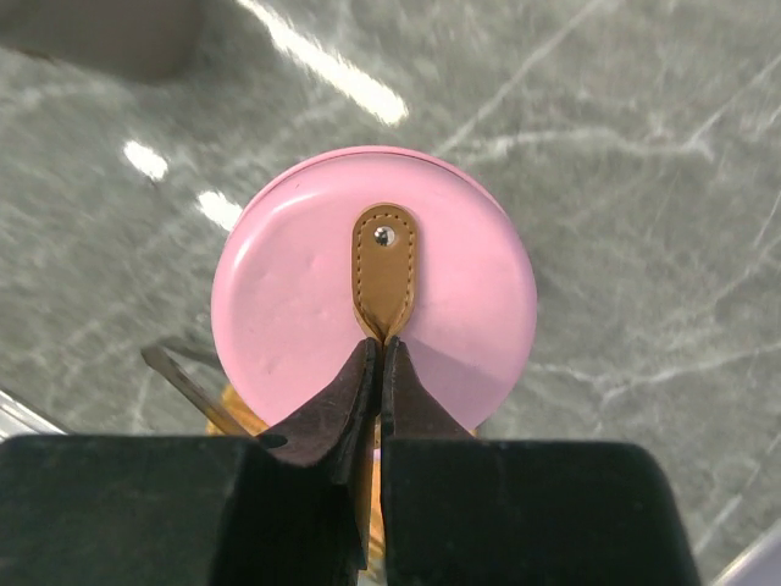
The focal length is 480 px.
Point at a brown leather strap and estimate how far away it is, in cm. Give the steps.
Pixel: (386, 228)
Opposite edges: (353, 274), (416, 274)
Apparent span = 416 - 353 = 63 px
Actual span: about 1.9 cm
Depth = focal length * actual span / apparent span = 480 * 1.9 / 63 = 14.5 cm
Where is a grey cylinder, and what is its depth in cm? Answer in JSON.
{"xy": [139, 39], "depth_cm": 31.3}
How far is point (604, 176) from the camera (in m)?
0.353
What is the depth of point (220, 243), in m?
0.400
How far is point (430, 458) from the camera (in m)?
0.033
